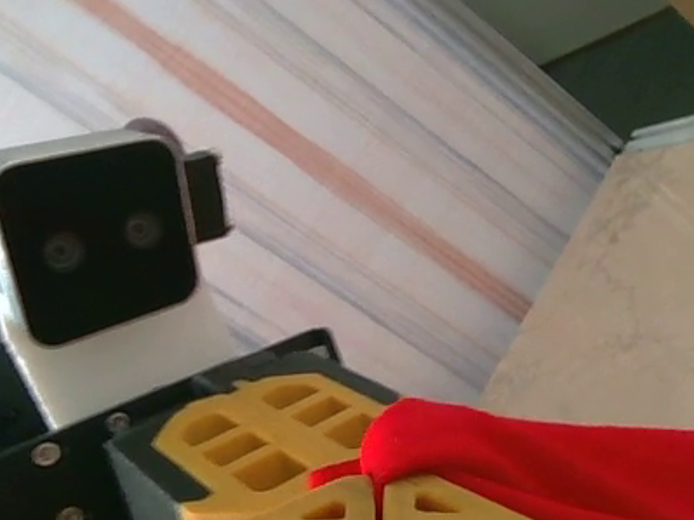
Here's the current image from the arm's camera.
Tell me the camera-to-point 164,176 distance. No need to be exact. 6 inches
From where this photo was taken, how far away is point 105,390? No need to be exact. 6 inches
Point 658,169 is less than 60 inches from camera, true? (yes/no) yes
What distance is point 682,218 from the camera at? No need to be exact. 27 inches
